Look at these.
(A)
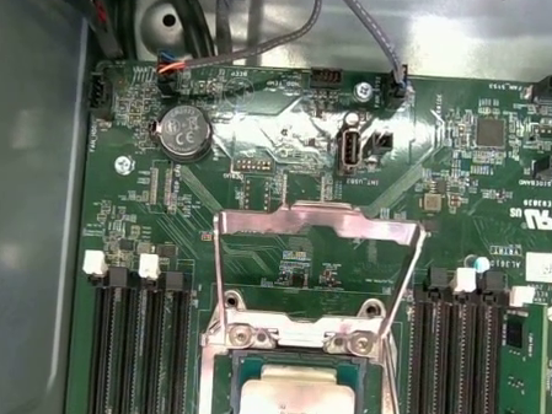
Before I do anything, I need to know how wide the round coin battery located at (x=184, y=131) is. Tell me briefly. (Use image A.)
Somewhere near 0.8 in.
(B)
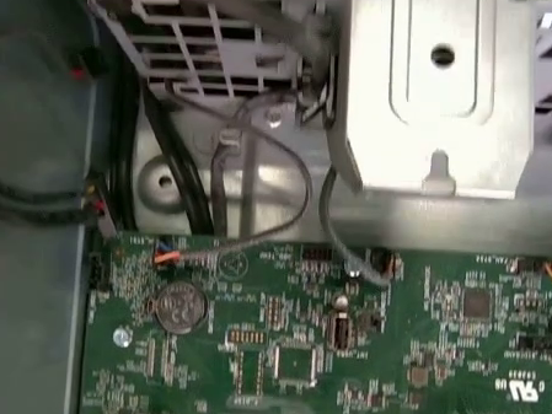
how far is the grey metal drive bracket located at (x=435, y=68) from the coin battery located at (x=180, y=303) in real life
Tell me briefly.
Looks like 5.0 in.
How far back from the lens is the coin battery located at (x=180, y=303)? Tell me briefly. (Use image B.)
7.8 in or so.
